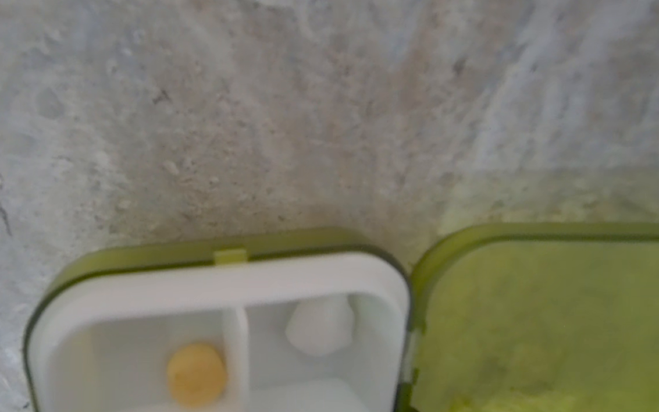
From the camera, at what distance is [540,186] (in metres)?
0.095

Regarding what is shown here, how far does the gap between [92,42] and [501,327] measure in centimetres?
10.7

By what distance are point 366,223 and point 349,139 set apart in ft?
0.058

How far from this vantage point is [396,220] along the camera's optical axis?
90 mm

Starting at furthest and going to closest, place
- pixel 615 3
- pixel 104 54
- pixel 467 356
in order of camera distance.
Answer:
pixel 467 356
pixel 615 3
pixel 104 54

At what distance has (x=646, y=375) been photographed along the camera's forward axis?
12.0 centimetres

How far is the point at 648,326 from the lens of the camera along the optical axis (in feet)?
0.374

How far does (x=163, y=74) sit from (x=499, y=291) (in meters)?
0.086

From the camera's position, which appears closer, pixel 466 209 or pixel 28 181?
pixel 28 181

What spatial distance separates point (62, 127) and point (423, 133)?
0.235 feet

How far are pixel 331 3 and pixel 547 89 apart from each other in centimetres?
4.5

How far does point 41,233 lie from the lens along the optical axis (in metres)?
0.072

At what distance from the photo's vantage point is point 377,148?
3.29 inches

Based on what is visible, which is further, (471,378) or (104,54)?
(471,378)

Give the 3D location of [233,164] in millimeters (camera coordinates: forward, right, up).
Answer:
(77, -20, 8)

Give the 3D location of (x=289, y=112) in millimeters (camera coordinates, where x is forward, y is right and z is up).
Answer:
(77, -8, 17)

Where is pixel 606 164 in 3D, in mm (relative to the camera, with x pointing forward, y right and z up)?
(96, 54, 8)

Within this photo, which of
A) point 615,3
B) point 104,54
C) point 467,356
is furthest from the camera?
point 467,356

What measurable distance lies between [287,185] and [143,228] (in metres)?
0.032

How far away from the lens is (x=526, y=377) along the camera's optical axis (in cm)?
11.2

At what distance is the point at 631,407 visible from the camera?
0.402 feet

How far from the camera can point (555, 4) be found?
8.3cm

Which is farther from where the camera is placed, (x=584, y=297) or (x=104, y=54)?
(x=584, y=297)
